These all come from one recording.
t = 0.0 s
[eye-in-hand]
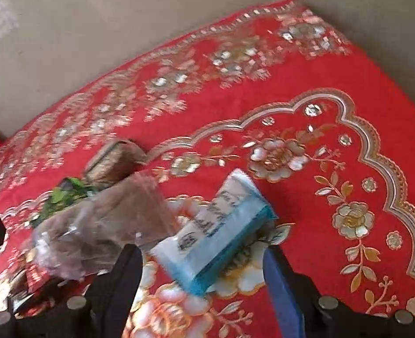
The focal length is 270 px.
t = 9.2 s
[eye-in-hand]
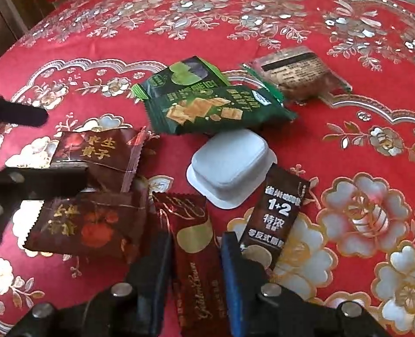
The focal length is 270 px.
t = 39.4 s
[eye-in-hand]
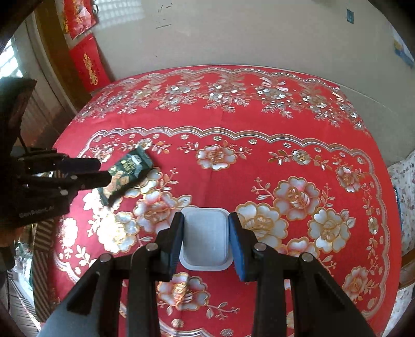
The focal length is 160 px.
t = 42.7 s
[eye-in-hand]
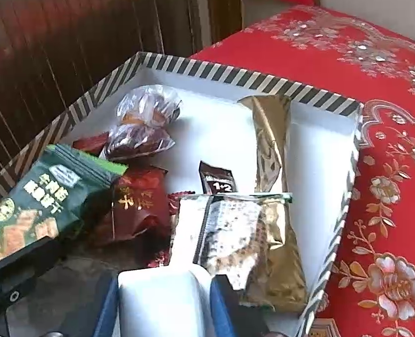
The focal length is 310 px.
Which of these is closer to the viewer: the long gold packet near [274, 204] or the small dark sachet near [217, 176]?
The long gold packet
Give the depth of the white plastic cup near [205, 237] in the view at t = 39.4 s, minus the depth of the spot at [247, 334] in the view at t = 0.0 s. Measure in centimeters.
-3.6 centimetres
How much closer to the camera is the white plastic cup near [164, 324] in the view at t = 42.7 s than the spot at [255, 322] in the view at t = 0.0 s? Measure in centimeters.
4.8 centimetres
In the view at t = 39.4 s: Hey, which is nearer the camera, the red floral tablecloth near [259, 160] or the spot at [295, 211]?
The spot at [295, 211]
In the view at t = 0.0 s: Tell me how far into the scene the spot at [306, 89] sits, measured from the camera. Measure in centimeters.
24.7 centimetres
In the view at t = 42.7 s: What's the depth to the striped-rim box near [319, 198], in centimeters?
20.8 centimetres
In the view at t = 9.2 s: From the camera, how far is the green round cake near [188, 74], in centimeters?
20.5 centimetres
